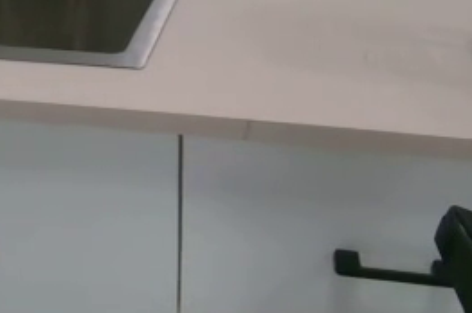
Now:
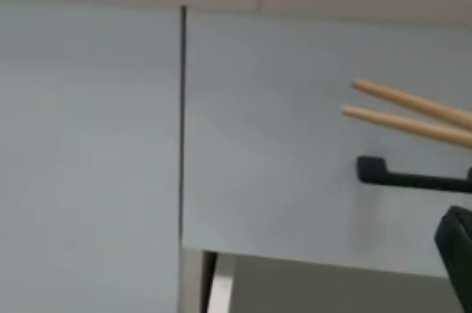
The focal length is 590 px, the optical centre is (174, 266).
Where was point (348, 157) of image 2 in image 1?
[327, 250]
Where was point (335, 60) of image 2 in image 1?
[314, 177]
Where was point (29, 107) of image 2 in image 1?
[45, 204]
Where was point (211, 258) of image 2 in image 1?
out of view
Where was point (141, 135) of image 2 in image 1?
[144, 230]
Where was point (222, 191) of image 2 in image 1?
[216, 275]
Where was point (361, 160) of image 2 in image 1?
[337, 254]
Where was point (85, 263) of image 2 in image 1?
out of view
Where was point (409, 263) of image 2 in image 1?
out of view
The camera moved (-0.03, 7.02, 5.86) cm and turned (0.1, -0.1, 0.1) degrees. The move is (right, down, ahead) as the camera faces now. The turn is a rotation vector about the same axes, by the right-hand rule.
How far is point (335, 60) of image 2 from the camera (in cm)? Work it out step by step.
Match in image 1: (314, 177)
Lens distortion: small
With the camera's turn undone = (314, 177) rotated by (-0.1, 0.1, -0.1) degrees = (315, 178)
Parallax in y = 178 − 60 = 118 px
Pixels from centre = 178 − 266 = -88 px
Depth = (focal length × move down − pixels from centre × move ahead) / parallax = (590 × 7.02 − (-88) × 5.86) / 118 = (4141.8 − (-515.68)) / 118 = 4657.48 / 118 = 39.5 cm
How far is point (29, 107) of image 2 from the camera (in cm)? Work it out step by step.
Match in image 1: (45, 204)
Lens distortion: small
With the camera's turn undone = (45, 204) rotated by (-0.1, 0.1, -0.1) degrees = (46, 205)
Parallax in y = 205 − 107 = 98 px
Pixels from centre = 205 − 266 = -61 px
Depth = (focal length × move down − pixels from centre × move ahead) / parallax = (590 × 7.02 − (-61) × 5.86) / 98 = (4141.8 − (-357.46)) / 98 = 4499.26 / 98 = 45.9 cm
